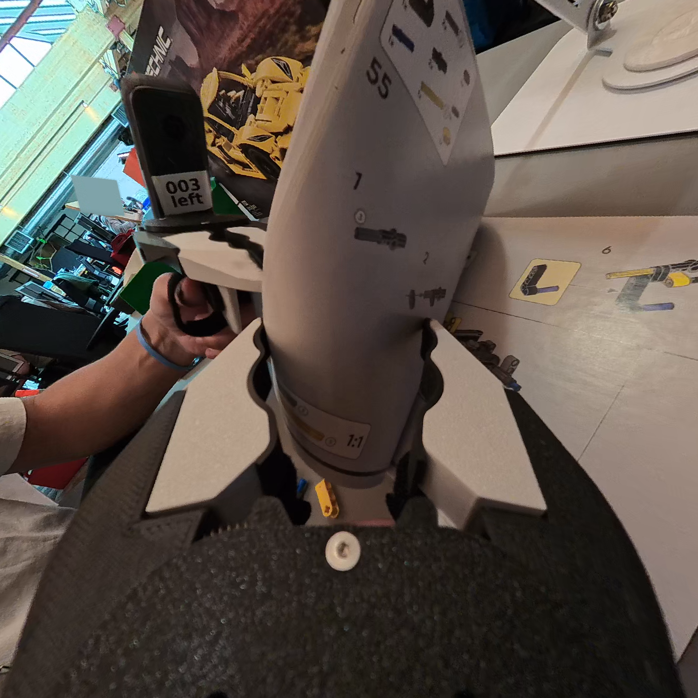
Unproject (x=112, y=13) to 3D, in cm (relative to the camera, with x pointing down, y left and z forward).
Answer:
(-543.0, 383.5, 474.2)

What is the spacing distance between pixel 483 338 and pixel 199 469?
16.2 cm

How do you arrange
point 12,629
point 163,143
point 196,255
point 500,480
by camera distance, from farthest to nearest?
point 12,629 → point 163,143 → point 196,255 → point 500,480

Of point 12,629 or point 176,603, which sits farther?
point 12,629

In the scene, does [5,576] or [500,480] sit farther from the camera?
[5,576]

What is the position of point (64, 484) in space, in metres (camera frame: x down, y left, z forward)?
(1.066, 2.237, 2.306)

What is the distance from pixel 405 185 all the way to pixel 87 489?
508 mm

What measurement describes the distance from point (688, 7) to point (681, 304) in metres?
0.244

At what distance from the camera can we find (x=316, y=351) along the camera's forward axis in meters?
0.115

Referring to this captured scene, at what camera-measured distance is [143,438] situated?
0.244 ft

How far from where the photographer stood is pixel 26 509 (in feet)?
1.129

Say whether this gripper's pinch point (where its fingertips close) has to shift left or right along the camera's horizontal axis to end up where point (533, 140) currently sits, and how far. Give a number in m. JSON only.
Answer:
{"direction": "right", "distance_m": 0.148}

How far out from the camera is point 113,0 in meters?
4.717

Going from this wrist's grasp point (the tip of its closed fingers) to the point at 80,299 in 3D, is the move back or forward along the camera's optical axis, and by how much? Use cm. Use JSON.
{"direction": "forward", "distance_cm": 332.6}

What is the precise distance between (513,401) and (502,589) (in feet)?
0.168

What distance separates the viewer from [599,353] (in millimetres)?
138

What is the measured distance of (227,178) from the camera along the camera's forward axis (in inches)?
20.74

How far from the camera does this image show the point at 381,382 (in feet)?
0.424

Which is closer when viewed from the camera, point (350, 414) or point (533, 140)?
point (350, 414)

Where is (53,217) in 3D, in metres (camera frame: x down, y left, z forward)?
(-2.158, 4.850, 4.809)

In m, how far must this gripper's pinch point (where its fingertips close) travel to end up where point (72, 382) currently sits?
0.402

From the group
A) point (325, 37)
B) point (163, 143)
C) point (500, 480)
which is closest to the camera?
point (500, 480)

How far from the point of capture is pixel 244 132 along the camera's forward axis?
403mm

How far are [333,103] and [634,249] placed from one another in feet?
0.543

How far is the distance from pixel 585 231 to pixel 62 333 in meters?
1.773

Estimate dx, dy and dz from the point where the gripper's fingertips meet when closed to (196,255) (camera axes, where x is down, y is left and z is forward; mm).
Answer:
(-34, 80, 3)

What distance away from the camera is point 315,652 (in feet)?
0.129
